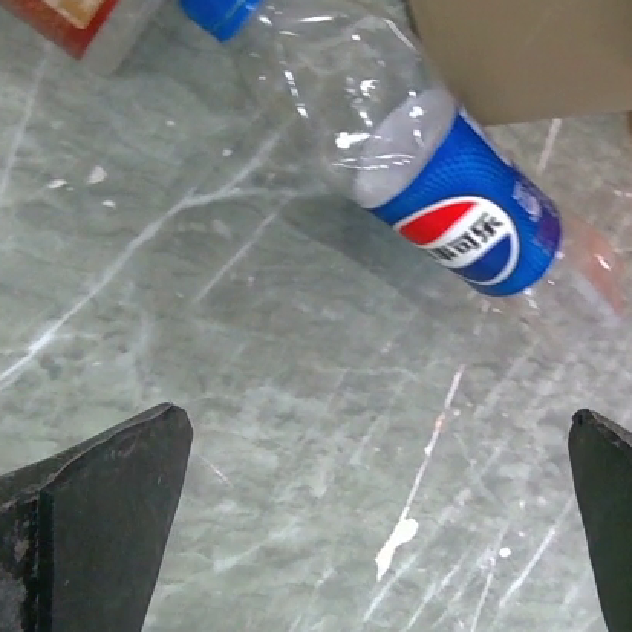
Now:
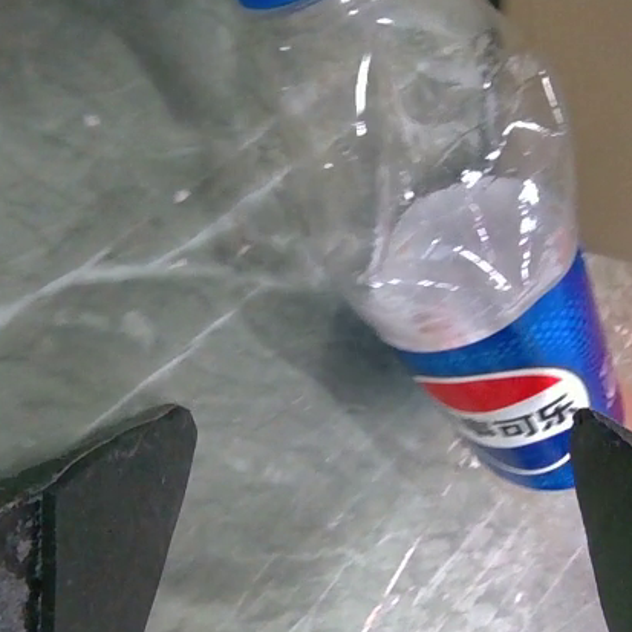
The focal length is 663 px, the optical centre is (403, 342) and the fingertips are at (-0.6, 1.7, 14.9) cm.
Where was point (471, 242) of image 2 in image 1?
[381, 133]
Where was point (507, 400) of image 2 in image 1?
[444, 225]
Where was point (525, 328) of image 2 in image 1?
[433, 172]
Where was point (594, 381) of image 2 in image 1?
[509, 202]
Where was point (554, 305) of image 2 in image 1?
[449, 154]
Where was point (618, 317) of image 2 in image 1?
[615, 184]
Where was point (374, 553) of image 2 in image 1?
[425, 373]
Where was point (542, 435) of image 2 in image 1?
[484, 247]
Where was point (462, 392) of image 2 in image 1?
[418, 228]
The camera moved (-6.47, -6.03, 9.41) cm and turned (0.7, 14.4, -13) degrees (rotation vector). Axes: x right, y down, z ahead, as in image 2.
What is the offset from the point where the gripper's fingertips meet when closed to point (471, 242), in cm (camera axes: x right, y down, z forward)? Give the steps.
Match in image 1: (381, 133)
Lens distortion: small
Without the rotation = (381, 133) rotated by (-0.7, -14.4, 13) degrees = (260, 117)
Shift in x = 260 - 471 = -211 px
Pixels from centre = 260 - 403 = -143 px
Depth = (focal length × move right - pixels from centre × move ahead) / shift = (663 × (-6.47) - (-143) × 9.41) / (-211) = (-4289.61 - (-1345.63)) / (-211) = -2943.98 / (-211) = 14.0 cm
Right of the camera = (x - centre x) × depth / focal length = (471 - 403) × 14.0 / 663 = 1.4 cm
Down from the camera = (y - centre y) × depth / focal length = (242 - 342) × 14.0 / 663 = -2.1 cm
From the fingertips = (right, down, depth) - fingertips = (1.4, -2.1, 14.0) - (-0.6, 1.7, 14.9) = (2.0, -3.8, -0.9) cm
Between the fingers? no
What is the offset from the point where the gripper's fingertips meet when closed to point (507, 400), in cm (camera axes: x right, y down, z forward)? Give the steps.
Match in image 1: (444, 225)
Lens distortion: small
Without the rotation = (444, 225) rotated by (-0.7, -14.4, 13) degrees = (302, 225)
Shift in x = 302 - 507 = -205 px
Pixels from centre = 302 - 403 = -101 px
Depth = (focal length × move right - pixels from centre × move ahead) / shift = (663 × (-6.47) - (-101) × 9.41) / (-205) = (-4289.61 - (-950.41)) / (-205) = -3339.2 / (-205) = 16.3 cm
Right of the camera = (x - centre x) × depth / focal length = (507 - 403) × 16.3 / 663 = 2.6 cm
Down from the camera = (y - centre y) × depth / focal length = (400 - 342) × 16.3 / 663 = 1.4 cm
From the fingertips = (right, down, depth) - fingertips = (2.6, 1.4, 16.3) - (-0.6, 1.7, 14.9) = (3.2, -0.3, 1.4) cm
Between the fingers? maybe
